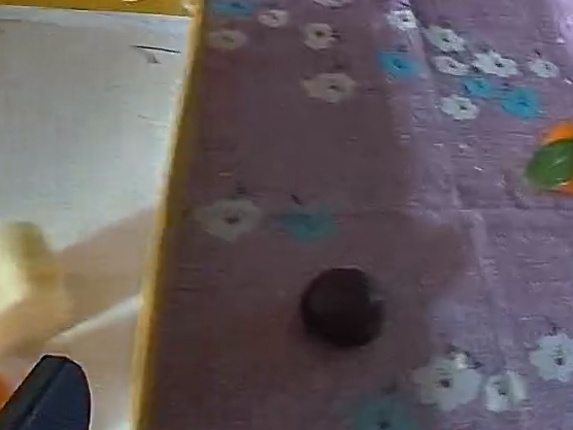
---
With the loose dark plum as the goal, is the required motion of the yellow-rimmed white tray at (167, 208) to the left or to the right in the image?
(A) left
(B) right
(B) right
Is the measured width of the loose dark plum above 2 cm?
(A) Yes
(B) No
(A) Yes
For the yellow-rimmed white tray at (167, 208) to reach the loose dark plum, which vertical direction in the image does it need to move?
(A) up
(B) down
(B) down
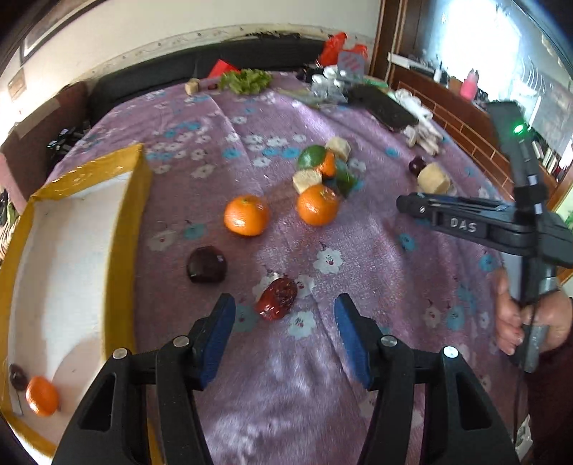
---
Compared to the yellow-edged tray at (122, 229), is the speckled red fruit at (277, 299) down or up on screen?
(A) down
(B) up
(A) down
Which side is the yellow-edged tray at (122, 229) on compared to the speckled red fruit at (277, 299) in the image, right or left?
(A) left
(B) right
(A) left
